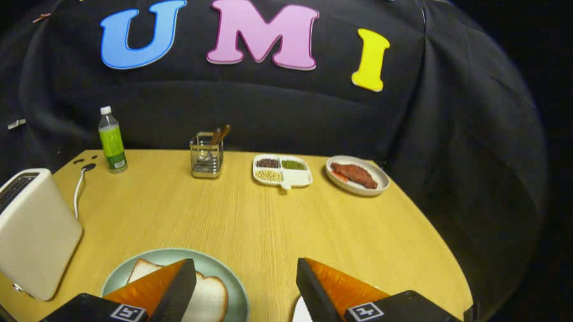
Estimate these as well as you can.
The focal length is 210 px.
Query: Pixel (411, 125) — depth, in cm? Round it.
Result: approx. 82 cm
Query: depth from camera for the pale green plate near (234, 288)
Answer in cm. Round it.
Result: approx. 22 cm
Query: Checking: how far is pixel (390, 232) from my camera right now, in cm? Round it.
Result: approx. 40 cm
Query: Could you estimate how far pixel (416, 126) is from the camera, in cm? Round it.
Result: approx. 80 cm
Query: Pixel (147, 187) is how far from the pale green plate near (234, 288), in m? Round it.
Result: approx. 0.36 m
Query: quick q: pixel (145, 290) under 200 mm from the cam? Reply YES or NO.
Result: YES
